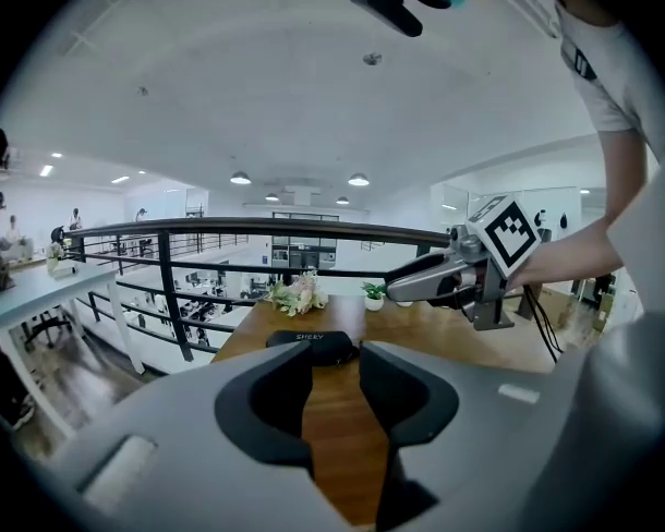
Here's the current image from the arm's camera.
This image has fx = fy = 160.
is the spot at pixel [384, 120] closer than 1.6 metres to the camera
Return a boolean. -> false
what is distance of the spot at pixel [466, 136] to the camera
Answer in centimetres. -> approximately 165.9 centimetres
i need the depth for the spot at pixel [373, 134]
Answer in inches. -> approximately 108.6 inches
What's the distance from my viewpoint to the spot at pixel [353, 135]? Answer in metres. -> approximately 2.918 metres
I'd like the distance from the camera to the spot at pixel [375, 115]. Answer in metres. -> approximately 2.243 metres
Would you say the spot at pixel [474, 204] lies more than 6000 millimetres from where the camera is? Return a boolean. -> false
